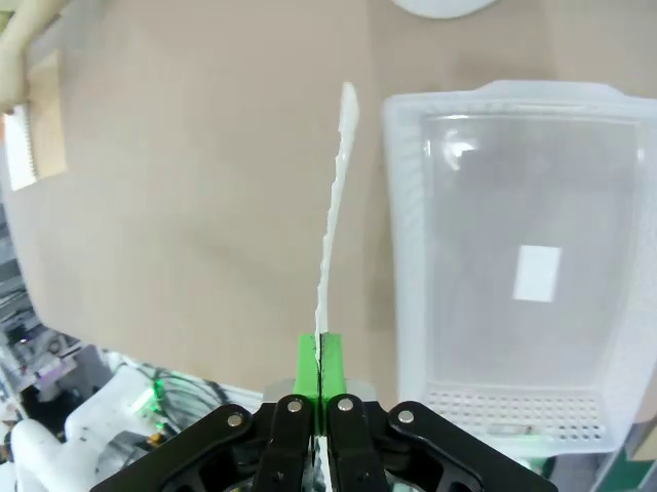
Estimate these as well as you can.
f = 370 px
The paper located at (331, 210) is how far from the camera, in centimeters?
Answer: 32 centimeters.
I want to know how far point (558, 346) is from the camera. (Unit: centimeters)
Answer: 30 centimeters.
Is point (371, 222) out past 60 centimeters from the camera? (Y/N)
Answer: N.
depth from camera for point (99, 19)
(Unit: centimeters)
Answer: 36 centimeters.
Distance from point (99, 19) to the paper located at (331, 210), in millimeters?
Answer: 417 millimeters.
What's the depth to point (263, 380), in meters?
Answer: 0.45 meters.
